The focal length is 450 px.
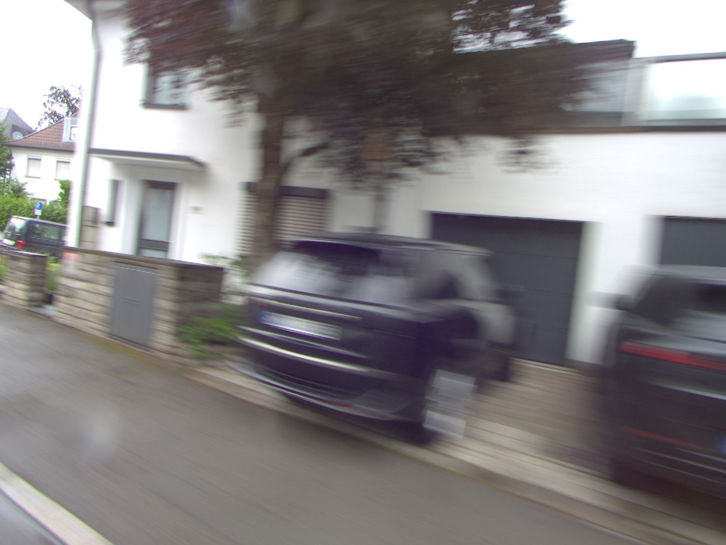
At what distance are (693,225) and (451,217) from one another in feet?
12.6

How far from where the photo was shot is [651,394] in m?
2.93

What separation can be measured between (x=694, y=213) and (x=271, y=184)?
6613mm

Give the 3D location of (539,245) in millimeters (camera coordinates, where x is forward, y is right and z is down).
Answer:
(8262, 3212, -458)

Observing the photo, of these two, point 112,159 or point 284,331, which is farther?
point 112,159

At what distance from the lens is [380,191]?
7439mm

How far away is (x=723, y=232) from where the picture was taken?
698 cm

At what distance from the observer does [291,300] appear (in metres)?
3.59

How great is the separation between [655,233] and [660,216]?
0.93 ft

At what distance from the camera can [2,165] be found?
3397 cm

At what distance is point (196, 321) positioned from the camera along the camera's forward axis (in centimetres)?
604

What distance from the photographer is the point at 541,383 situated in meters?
6.81

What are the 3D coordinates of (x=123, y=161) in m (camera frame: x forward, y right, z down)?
(9.36, -5.06, -2.24)

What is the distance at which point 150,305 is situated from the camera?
6.00 m

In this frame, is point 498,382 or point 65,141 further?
point 65,141

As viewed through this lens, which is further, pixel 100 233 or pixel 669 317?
pixel 100 233

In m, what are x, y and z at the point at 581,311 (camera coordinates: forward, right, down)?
(7.83, 3.77, 0.65)

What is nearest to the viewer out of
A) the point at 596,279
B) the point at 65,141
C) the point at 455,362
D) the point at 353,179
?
the point at 455,362

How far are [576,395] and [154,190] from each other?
363 inches

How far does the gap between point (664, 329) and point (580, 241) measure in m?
5.35

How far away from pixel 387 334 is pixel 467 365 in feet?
4.69

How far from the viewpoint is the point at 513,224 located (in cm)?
846

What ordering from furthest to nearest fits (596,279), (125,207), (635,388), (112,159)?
(125,207) > (112,159) > (596,279) > (635,388)
